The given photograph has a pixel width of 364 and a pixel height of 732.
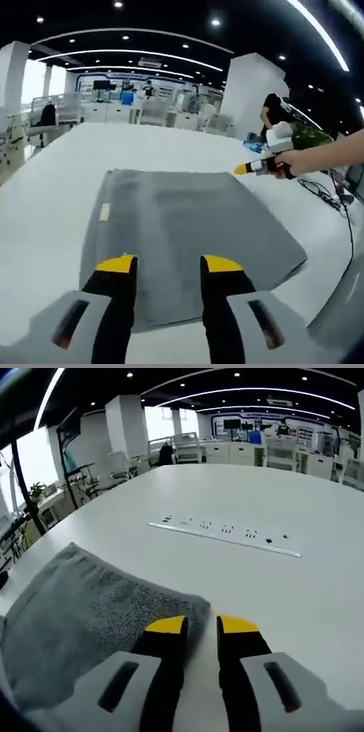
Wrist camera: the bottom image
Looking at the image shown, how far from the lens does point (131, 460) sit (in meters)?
3.126

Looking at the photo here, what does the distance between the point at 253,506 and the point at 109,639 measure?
348 mm

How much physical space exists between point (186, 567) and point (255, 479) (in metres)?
0.440

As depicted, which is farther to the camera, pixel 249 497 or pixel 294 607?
pixel 249 497

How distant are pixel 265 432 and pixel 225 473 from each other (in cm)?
274.6

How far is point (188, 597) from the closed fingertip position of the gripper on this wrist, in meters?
0.046

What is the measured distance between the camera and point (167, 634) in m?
0.084

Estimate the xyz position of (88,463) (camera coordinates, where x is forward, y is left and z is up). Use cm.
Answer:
(351.0, 272.2, 241.1)

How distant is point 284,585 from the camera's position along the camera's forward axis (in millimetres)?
158

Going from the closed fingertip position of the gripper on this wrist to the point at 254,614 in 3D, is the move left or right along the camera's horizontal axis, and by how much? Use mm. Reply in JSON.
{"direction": "right", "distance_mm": 49}

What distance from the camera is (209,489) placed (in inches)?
17.02

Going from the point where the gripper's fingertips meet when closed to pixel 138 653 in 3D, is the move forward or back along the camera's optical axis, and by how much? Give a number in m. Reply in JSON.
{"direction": "back", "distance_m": 0.063}

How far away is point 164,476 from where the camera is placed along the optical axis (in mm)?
649

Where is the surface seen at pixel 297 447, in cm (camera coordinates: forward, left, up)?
(154.1, -168.4, 153.9)

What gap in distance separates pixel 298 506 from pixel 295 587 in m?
0.239

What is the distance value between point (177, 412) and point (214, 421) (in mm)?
1651

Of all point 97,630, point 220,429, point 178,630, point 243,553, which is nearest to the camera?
point 178,630

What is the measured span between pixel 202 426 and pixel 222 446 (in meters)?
4.599

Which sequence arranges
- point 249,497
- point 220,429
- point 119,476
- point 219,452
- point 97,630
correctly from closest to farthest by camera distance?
point 97,630 → point 249,497 → point 219,452 → point 119,476 → point 220,429

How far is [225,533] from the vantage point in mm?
255

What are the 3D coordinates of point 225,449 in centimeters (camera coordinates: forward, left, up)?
(205.8, -64.3, 155.6)

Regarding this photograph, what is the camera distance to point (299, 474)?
499 mm

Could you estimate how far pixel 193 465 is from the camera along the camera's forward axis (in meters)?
0.755

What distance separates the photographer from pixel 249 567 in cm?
19.1

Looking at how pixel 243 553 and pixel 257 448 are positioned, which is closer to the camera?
pixel 243 553

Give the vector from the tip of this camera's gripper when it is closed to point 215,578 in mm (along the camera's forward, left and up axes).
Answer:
(62, -16, 16)

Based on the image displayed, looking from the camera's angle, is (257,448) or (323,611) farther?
(257,448)
